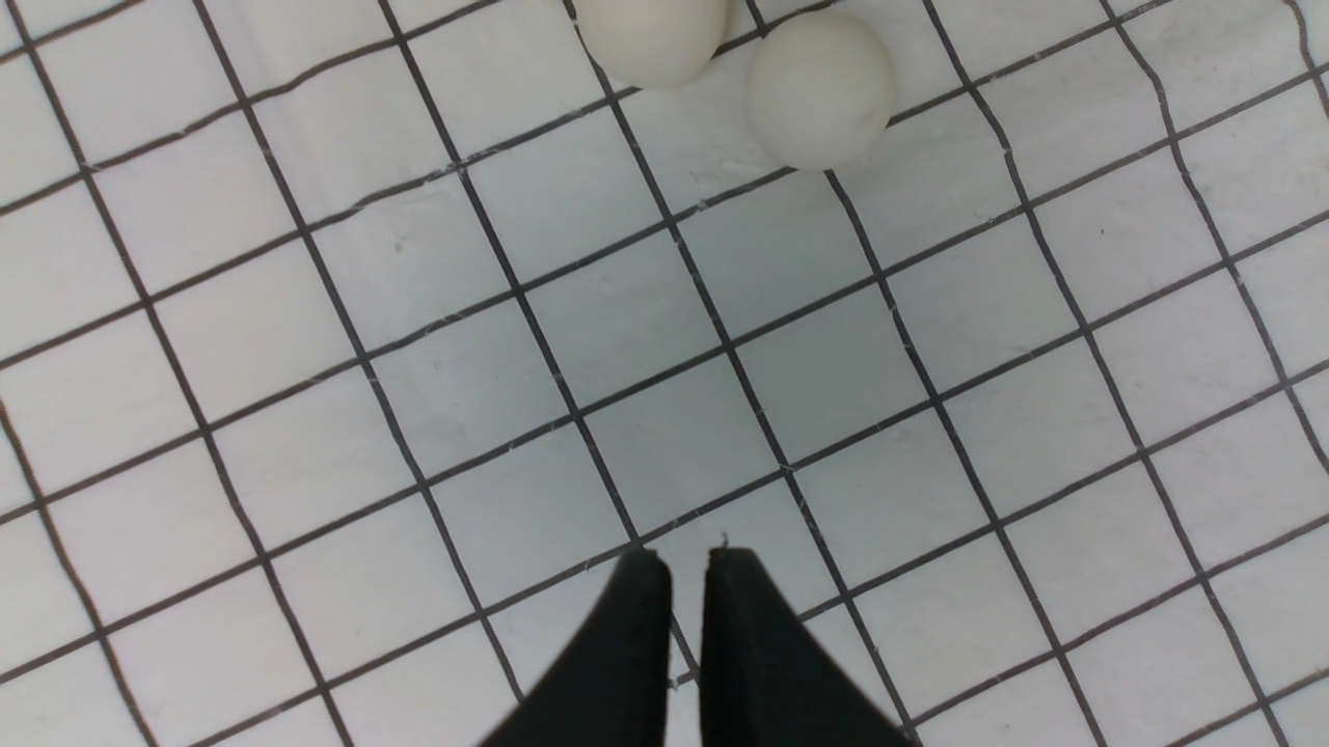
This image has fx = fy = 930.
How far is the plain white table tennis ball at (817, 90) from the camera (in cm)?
24.0
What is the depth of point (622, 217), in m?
0.27
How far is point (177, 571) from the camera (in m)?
0.26
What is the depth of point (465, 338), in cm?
26.1
